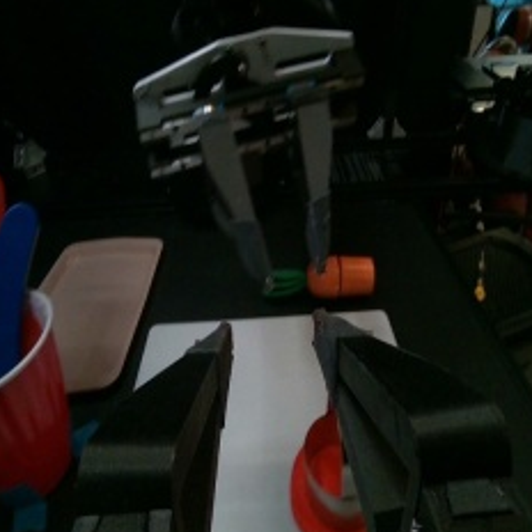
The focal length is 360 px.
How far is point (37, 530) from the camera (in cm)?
26.4
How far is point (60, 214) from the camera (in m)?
0.593
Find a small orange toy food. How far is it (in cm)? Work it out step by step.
Location: (347, 274)
Endpoints: (308, 277), (374, 277)
Span in the image = 374 − 308 = 66 px
True span ≈ 7.4 cm
Depth = focal length × true span ÷ span in the image = 360 × 7.4 ÷ 66 = 40.4 cm
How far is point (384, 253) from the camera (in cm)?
46.2
